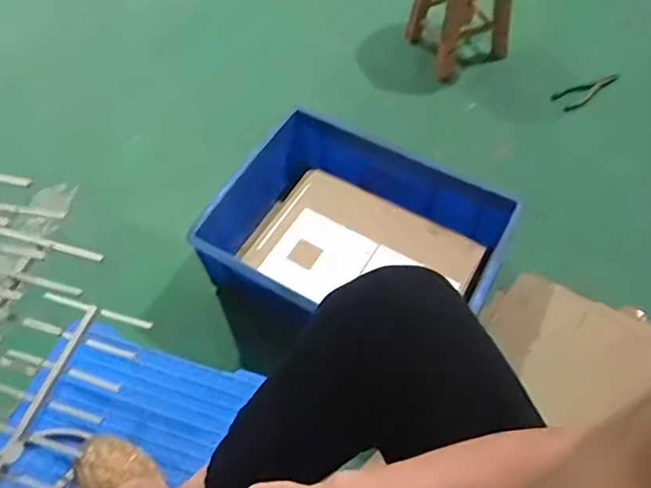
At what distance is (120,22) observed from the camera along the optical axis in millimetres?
1651

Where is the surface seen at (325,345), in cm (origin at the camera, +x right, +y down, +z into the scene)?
(0.1, 12.2, 67.5)

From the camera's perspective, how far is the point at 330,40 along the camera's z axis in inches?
57.25

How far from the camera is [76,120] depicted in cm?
177.2

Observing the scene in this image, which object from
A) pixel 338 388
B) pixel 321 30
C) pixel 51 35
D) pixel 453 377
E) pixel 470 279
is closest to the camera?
pixel 453 377

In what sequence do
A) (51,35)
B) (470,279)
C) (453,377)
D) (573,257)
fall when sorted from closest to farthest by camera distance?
(453,377) → (470,279) → (573,257) → (51,35)

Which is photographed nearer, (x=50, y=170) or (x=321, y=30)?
(x=321, y=30)

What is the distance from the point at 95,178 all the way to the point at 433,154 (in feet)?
3.587

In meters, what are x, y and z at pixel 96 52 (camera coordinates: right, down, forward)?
(-0.688, -0.578, 1.708)

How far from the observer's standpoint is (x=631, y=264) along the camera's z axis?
1181mm

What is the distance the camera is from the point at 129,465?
28.88 inches

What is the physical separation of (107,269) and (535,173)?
0.879 m

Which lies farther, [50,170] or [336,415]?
[50,170]

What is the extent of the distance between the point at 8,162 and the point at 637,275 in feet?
5.941

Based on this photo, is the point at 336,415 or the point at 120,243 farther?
the point at 120,243

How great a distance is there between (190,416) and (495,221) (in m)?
0.623

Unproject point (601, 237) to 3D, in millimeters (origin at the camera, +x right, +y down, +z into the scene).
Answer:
(586, -14, 1157)

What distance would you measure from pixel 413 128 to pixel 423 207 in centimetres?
38.4

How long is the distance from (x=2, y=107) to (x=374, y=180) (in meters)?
1.294

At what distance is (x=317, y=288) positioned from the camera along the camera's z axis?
3.335 ft

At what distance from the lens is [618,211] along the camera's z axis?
41.67 inches

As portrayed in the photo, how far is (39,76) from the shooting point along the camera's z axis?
5.706 feet

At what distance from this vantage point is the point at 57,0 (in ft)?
5.422
